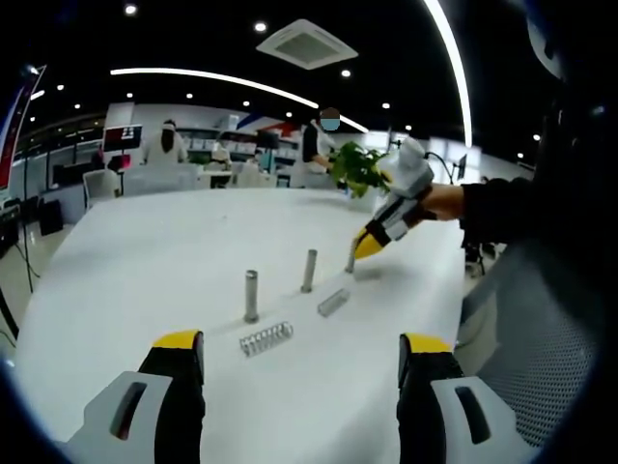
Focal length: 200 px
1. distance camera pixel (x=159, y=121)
3.42 metres
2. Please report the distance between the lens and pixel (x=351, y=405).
0.12 metres
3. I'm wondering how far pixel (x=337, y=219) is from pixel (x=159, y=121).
5.37 metres
